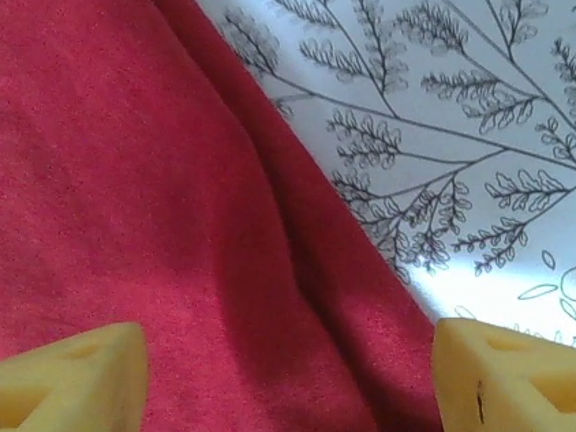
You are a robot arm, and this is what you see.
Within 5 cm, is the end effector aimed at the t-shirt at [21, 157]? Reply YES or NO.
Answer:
NO
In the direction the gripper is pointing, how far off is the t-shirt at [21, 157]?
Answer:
Close to 52 mm.
